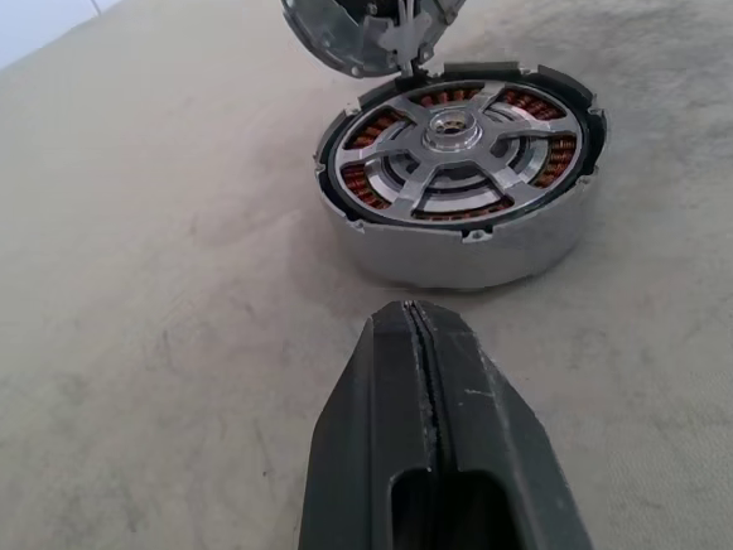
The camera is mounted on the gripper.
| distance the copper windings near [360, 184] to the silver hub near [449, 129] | 0.03 meters |
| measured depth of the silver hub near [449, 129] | 0.16 meters |
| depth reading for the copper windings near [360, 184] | 0.15 meters |
